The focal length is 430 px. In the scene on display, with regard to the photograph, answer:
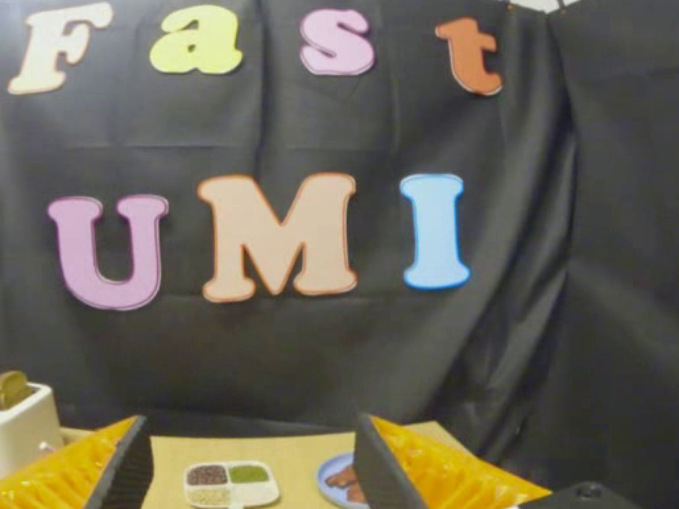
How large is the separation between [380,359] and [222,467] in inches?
18.45

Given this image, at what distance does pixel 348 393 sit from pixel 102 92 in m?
1.056

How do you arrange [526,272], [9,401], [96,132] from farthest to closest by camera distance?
[526,272] > [96,132] > [9,401]

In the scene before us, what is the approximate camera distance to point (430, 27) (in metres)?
1.059

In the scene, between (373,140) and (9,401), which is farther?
(373,140)

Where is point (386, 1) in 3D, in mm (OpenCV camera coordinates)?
(174, -827, 1045)

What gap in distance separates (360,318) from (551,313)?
0.510 m

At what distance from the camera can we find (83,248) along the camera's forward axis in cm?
89.4

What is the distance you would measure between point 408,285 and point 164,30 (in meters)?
0.974

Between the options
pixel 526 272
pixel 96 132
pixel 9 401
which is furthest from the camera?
pixel 526 272

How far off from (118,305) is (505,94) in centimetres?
119.8

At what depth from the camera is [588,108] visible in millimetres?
994

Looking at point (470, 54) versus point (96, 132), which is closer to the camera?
point (96, 132)

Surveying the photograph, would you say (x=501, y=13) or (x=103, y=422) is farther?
(x=501, y=13)

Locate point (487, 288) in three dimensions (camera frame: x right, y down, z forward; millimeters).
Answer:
(362, 92, 1009)

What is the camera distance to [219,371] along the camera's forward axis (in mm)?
951

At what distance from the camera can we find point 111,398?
2.981 feet

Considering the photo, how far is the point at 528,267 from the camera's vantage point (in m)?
1.027

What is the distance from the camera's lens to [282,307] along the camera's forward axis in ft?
3.180

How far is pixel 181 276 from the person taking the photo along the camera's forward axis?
0.932m

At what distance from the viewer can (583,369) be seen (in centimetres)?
94.4

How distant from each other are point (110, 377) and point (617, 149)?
1.432m

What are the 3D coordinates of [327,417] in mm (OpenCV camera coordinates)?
(-16, 455, 992)
